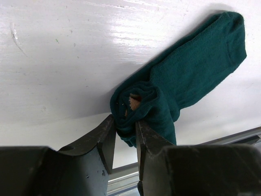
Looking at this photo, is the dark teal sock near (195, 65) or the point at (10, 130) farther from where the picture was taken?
The dark teal sock near (195, 65) is further away.
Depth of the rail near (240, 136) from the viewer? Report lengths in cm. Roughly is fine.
I'd estimate 37 cm.
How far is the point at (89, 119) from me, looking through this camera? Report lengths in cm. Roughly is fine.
About 15 cm from the camera.
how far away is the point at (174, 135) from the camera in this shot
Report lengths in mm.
Its depth is about 167 mm.
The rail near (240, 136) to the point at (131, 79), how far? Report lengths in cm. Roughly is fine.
Close to 36 cm.
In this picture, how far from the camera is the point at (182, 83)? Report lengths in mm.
Looks like 159 mm.
